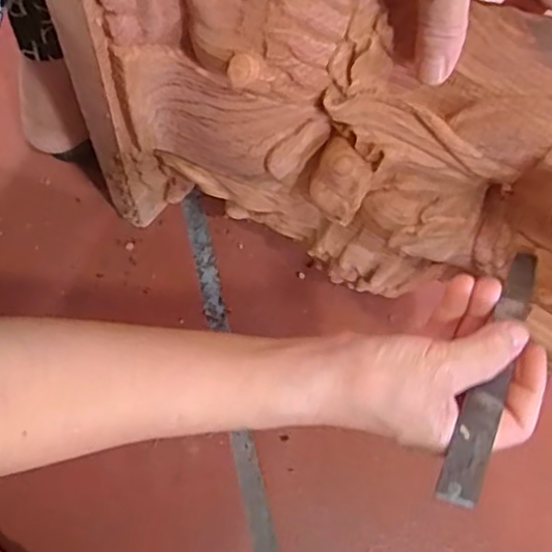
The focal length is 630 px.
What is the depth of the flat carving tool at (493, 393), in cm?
32.7
